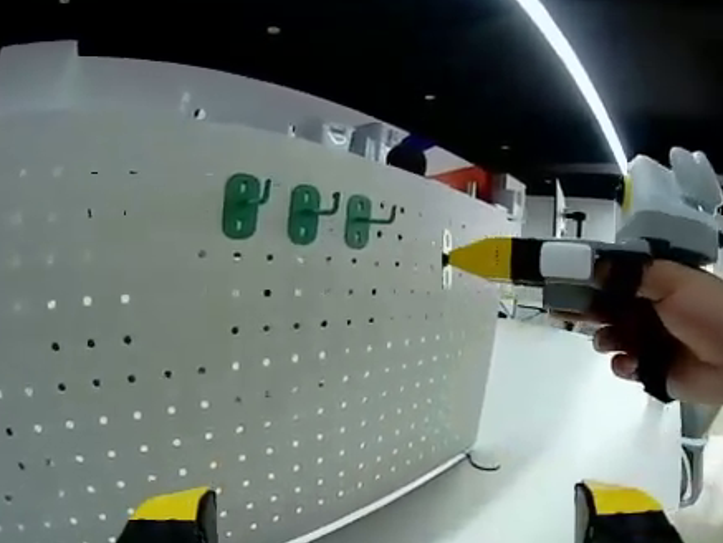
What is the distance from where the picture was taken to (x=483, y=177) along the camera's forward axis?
4.60 meters

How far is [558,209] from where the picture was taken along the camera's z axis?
6.125 feet

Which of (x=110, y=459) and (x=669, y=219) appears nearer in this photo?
(x=669, y=219)

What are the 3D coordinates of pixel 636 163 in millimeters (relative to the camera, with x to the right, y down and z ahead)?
(170, -79, 165)

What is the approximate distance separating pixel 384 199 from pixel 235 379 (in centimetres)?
19.6

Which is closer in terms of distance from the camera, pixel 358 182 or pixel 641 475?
pixel 358 182

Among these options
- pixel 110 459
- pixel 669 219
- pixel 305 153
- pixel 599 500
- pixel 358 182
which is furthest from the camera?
pixel 358 182

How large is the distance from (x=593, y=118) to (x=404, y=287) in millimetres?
3955

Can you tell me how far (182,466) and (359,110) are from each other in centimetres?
360.2

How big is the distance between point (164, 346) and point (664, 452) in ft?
2.56

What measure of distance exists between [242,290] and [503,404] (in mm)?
651

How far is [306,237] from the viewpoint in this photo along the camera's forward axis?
26.4 cm

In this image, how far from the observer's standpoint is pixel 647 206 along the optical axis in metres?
0.15

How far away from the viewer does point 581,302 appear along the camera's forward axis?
18.3 cm

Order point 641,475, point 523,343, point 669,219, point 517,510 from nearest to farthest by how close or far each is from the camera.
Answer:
1. point 669,219
2. point 517,510
3. point 641,475
4. point 523,343

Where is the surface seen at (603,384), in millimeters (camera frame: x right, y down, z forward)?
(708, 309, 810)

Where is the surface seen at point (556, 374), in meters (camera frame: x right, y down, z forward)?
(0.588, 0.296, 0.904)

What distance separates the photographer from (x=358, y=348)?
30.8 cm

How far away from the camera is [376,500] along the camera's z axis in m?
0.34

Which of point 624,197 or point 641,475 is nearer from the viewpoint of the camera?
point 624,197

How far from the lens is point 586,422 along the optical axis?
0.57 metres

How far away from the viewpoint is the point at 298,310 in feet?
0.87

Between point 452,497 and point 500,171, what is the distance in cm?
504.3
